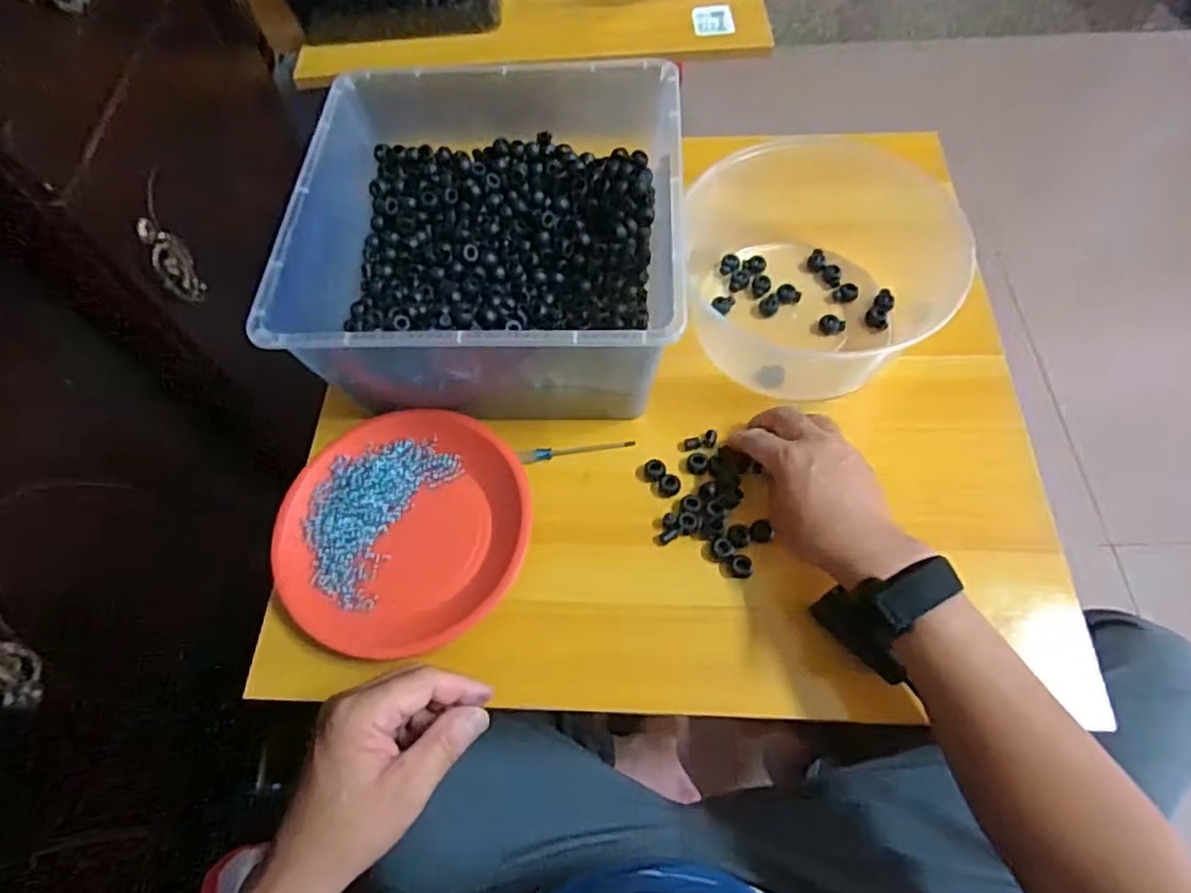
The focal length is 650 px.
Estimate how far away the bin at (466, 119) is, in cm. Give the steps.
Endpoints: (246, 318), (686, 318)
Real span ≈ 38.3 cm
Span in the image = 686 - 246 = 440 px
Depth = focal length · real span / span in the image = 650 · 38.3 / 440 = 56.6 cm
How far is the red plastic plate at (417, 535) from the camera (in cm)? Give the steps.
Endpoints: (272, 533), (530, 533)
Real span ≈ 20.8 cm
Span in the image = 530 - 272 = 258 px
Depth = focal length · real span / span in the image = 650 · 20.8 / 258 = 52.4 cm
